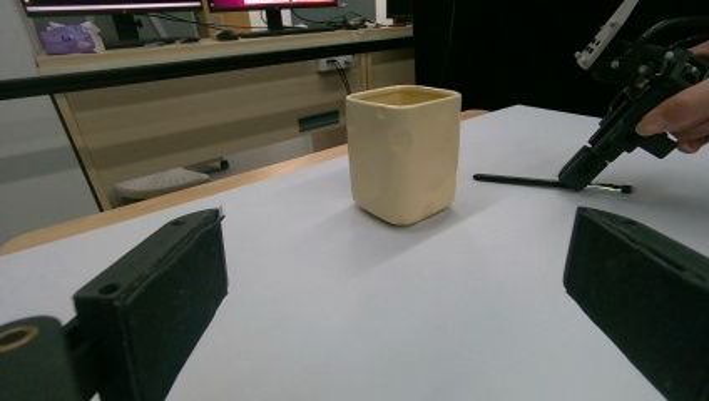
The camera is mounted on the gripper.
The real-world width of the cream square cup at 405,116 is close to 9.7 centimetres.
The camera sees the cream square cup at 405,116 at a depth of 27.5 centimetres.
